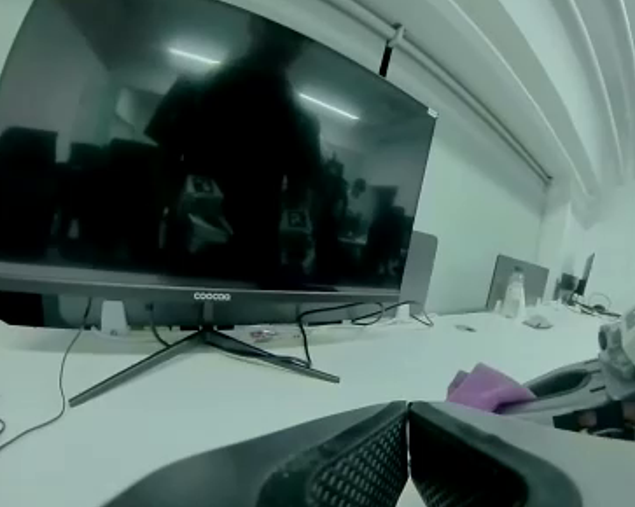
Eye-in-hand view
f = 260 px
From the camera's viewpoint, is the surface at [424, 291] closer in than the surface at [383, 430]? No
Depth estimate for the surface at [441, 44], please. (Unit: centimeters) 81 centimetres.
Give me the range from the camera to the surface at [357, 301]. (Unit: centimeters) Approximately 42 centimetres.
